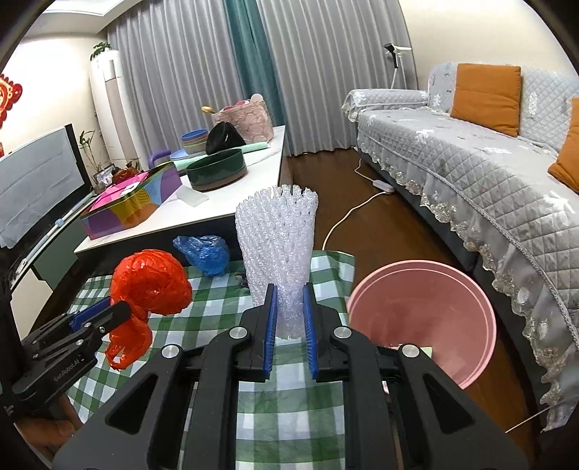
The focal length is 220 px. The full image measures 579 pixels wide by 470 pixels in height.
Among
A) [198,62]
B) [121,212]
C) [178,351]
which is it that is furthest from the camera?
[198,62]

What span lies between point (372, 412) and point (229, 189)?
444mm

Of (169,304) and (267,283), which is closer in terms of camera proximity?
(267,283)

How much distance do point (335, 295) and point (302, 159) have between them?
1.893m

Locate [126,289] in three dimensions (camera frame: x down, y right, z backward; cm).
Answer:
(4.6, -14.3, -15.3)

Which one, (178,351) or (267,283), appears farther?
(267,283)

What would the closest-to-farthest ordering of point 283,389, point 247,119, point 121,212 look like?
point 283,389 → point 121,212 → point 247,119

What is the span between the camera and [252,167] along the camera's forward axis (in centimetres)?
54.2

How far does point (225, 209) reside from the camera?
0.359 metres

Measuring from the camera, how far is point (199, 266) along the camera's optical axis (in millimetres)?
347

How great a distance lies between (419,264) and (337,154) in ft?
5.844

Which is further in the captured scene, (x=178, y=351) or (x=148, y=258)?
(x=148, y=258)

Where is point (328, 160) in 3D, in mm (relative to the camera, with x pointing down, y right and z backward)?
(-667, 336, -1828)

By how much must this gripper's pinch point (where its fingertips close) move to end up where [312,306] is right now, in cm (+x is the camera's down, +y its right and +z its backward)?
(-0.5, 0.9, 3.1)

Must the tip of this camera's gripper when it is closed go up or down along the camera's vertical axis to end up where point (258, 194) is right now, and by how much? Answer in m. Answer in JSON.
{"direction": "up", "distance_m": 0.064}

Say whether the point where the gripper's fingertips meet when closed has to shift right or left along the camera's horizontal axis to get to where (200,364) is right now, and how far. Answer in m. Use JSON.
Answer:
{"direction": "left", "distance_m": 0.033}

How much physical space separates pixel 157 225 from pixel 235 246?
16.5 centimetres

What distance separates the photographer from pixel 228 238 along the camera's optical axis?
366 mm

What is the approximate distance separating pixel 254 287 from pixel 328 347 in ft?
0.240

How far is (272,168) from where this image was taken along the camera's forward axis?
502mm

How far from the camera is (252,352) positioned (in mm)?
72

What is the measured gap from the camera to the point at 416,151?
0.712 metres

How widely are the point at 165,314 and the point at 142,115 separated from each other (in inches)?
97.39

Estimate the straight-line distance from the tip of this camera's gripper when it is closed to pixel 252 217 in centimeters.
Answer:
5.6

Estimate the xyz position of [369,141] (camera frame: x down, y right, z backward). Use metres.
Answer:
(-0.603, 0.507, -1.248)

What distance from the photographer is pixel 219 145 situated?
2.223 feet

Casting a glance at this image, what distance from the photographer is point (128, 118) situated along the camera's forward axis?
143.0cm
